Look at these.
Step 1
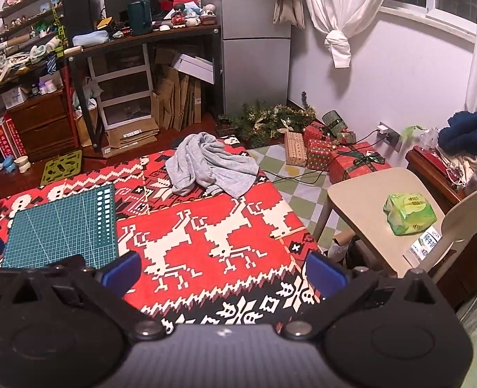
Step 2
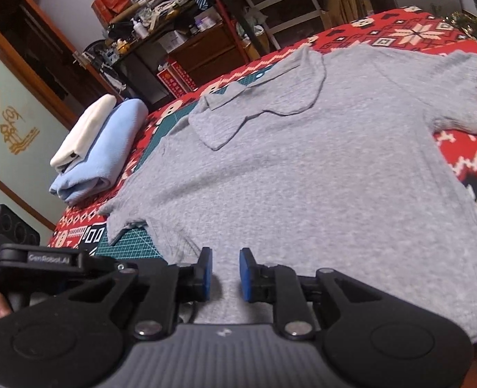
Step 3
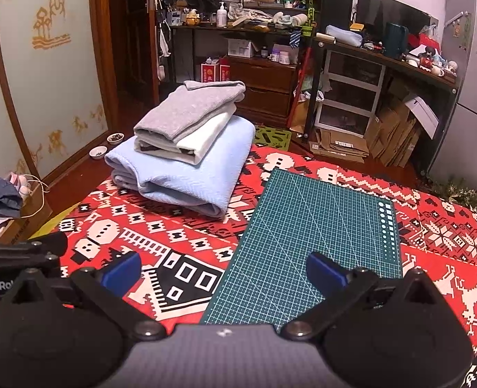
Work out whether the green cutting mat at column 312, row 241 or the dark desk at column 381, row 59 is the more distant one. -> dark desk
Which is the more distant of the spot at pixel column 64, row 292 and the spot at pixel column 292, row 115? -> spot at pixel column 292, row 115
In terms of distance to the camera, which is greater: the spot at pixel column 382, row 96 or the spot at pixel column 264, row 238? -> spot at pixel column 382, row 96
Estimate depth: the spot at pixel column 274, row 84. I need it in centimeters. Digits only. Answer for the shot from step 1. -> 178.7
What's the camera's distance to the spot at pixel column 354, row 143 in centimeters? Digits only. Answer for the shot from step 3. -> 170.5
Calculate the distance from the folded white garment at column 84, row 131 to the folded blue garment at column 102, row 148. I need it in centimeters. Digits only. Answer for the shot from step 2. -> 7.0
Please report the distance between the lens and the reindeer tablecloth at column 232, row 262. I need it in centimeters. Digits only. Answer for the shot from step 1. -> 43.5
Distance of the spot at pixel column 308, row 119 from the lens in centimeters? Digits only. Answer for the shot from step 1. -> 172.3
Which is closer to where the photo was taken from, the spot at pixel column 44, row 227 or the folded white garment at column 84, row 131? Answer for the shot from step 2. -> folded white garment at column 84, row 131
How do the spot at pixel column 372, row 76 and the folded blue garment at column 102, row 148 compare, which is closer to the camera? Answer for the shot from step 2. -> spot at pixel column 372, row 76
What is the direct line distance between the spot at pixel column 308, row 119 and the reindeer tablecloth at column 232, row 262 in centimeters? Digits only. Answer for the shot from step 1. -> 152.6
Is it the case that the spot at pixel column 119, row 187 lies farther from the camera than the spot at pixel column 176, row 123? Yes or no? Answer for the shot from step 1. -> no
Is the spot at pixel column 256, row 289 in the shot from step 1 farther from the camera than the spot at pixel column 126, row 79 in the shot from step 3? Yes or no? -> no
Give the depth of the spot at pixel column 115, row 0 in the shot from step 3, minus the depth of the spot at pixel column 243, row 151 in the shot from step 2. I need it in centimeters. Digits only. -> 150.3
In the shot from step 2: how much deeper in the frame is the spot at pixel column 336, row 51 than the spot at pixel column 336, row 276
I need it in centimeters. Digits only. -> 24.6
